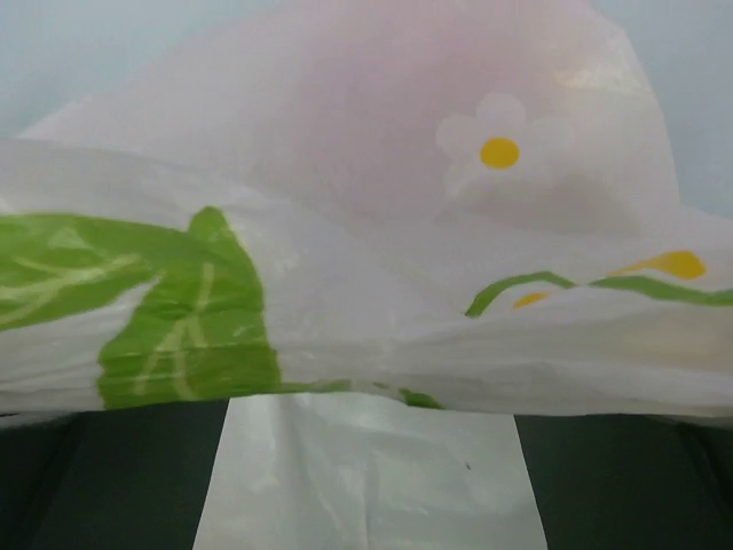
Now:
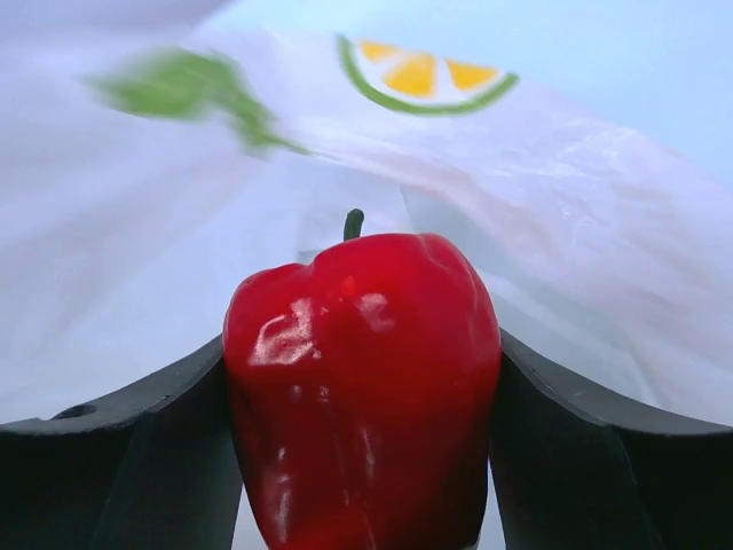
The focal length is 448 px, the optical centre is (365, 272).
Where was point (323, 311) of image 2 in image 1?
moved
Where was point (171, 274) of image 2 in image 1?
out of view
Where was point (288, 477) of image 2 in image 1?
moved
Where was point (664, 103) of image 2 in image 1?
out of view
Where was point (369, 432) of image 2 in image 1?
moved
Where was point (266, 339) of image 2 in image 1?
moved
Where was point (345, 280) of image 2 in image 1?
moved
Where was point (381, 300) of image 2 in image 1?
moved
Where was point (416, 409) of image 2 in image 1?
moved
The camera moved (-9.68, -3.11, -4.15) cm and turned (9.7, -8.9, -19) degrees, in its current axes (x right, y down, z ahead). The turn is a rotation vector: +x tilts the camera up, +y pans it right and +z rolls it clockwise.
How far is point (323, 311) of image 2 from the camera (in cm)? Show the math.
Same point in image 1: it moved, so can't triangulate
Estimated depth ≈ 9.3 cm
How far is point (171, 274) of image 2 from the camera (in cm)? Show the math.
Same point in image 1: out of view, so can't triangulate
Estimated depth ≈ 36.8 cm
